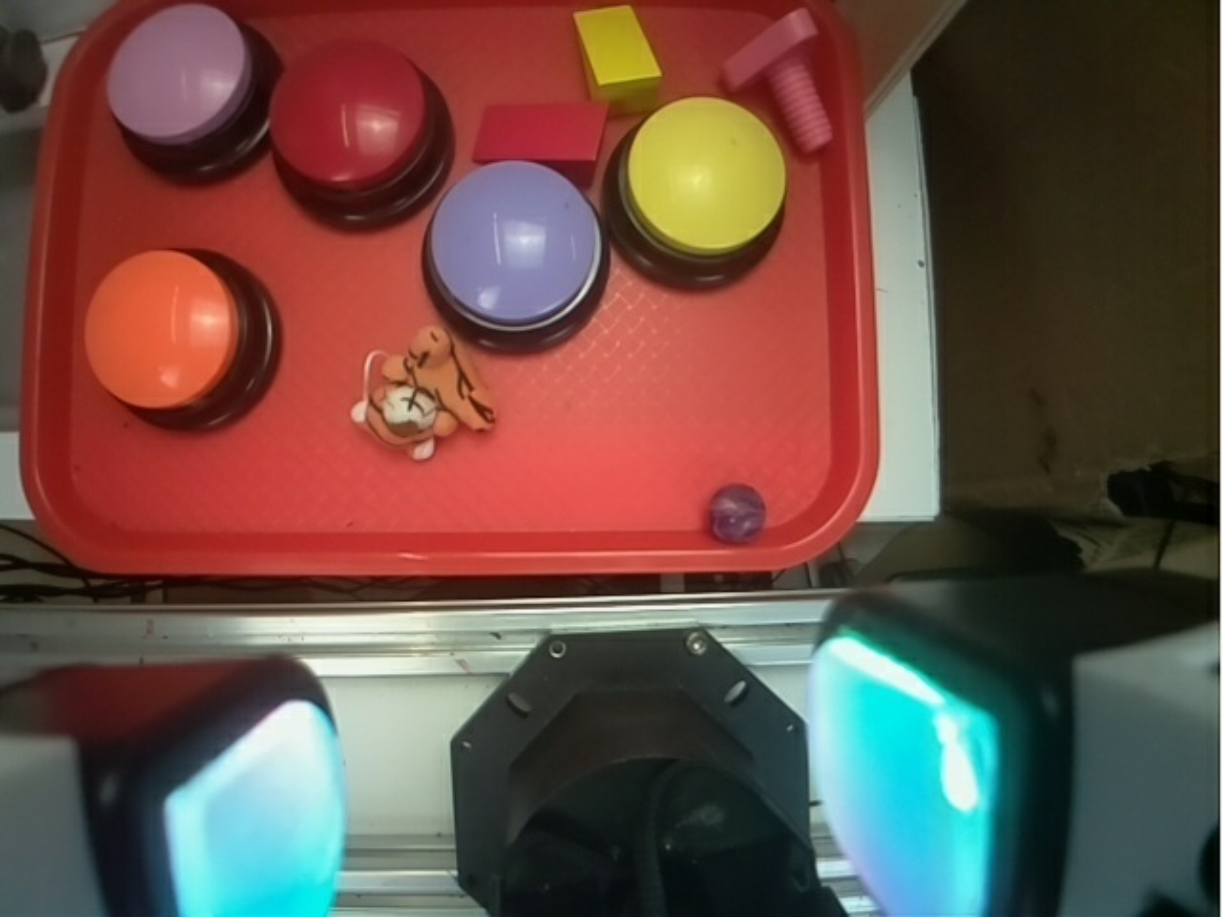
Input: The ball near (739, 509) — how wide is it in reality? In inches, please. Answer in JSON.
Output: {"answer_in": 1.0}
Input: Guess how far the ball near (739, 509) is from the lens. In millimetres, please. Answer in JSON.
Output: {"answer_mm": 279}
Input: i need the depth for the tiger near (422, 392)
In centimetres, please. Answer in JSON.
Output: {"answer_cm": 26.5}
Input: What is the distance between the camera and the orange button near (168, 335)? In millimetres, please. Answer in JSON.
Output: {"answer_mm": 258}
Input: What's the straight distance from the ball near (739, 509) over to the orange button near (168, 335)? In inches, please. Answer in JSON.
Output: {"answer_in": 10.1}
